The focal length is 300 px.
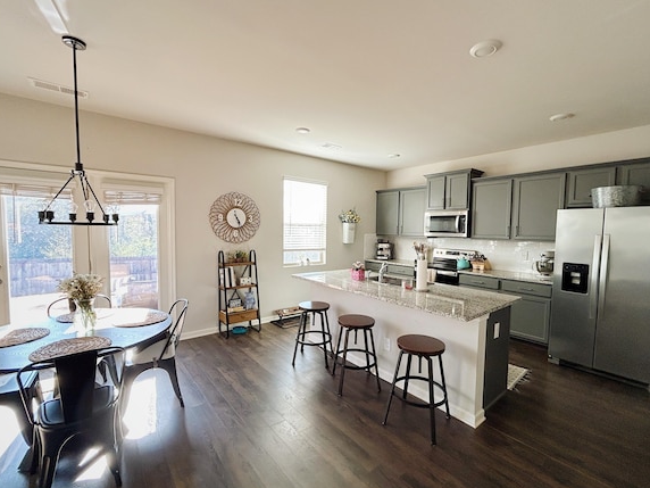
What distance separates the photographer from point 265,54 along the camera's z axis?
2159 millimetres

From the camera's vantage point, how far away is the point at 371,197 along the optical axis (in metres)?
6.21

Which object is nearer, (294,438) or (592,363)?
(294,438)

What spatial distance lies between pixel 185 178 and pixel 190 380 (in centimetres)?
252

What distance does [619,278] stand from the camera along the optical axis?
289cm

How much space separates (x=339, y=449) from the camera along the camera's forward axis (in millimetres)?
2024

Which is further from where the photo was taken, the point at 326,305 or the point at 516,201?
the point at 516,201

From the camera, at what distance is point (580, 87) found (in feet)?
8.06

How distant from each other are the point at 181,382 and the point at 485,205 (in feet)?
15.3

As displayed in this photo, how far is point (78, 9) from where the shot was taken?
1782 millimetres

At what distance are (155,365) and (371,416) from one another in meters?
1.80

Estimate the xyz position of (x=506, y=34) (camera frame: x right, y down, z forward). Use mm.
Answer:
(1148, -1320, 1840)

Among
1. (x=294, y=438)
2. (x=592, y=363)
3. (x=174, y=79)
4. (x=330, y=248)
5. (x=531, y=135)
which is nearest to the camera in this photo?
(x=294, y=438)

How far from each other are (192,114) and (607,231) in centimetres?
461

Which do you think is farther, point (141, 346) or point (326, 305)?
point (326, 305)

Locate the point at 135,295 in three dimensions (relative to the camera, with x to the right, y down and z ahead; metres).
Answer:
(-2.41, 0.65, 3.83)

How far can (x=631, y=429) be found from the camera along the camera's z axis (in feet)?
7.24

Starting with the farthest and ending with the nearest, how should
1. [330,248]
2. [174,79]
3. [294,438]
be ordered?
[330,248], [174,79], [294,438]

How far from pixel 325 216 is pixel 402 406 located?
360 centimetres

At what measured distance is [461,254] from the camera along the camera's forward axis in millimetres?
4984

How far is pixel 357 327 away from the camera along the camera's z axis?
2.72 metres

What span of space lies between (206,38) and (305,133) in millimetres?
1994

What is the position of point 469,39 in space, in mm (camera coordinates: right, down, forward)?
(945, -1329, 1900)
